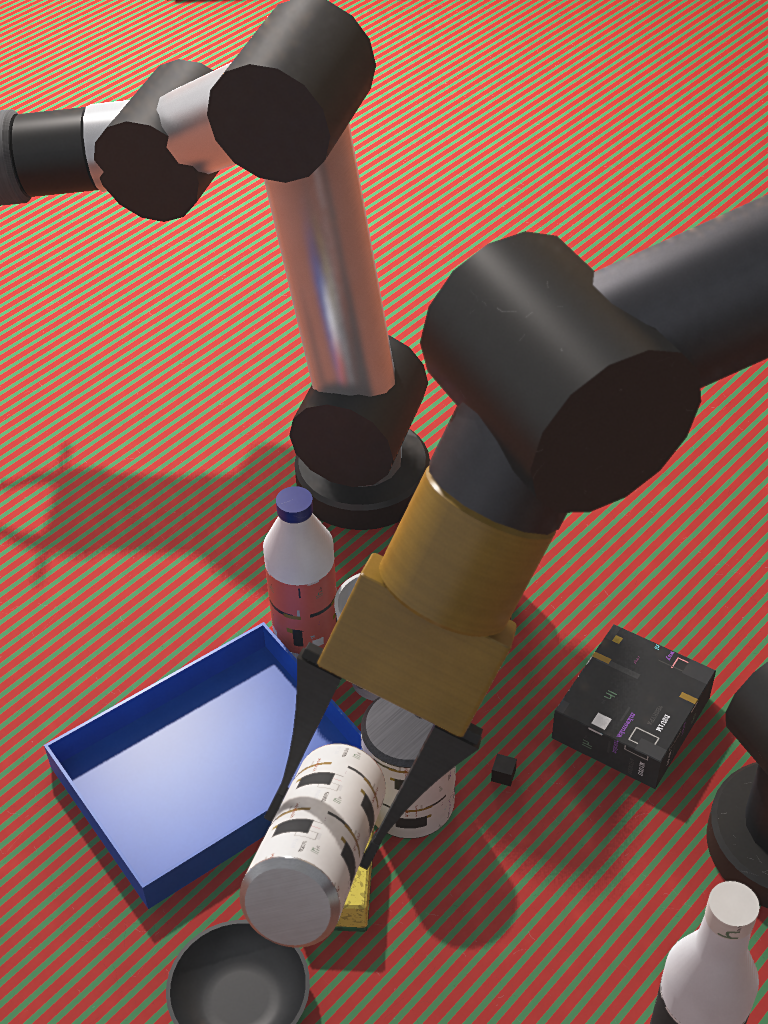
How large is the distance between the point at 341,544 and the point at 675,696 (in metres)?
0.360

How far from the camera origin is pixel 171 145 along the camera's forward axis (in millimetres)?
1254

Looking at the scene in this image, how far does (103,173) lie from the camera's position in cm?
130.5

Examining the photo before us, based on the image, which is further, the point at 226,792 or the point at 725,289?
the point at 226,792

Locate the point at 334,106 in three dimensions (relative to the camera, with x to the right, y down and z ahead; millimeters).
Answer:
(-38, -310, 1112)

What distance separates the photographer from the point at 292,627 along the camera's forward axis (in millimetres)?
1265

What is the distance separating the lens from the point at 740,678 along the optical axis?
1.281 meters

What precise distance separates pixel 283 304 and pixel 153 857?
2.348 ft

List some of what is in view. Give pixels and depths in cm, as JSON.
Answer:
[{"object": "can", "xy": [314, 847], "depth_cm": 74.8}, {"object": "bowl", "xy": [237, 979], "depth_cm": 109.2}]

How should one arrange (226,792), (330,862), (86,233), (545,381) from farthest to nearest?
(86,233), (226,792), (330,862), (545,381)

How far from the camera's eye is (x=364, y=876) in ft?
3.643

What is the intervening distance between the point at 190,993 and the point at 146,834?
147mm

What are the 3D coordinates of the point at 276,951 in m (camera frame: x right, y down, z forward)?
(-0.081, 0.331, 1.098)

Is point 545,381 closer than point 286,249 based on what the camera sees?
Yes

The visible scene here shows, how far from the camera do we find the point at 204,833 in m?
1.180

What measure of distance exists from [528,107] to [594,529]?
770 millimetres

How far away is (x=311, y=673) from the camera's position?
2.506 ft

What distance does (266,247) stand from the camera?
1.735m
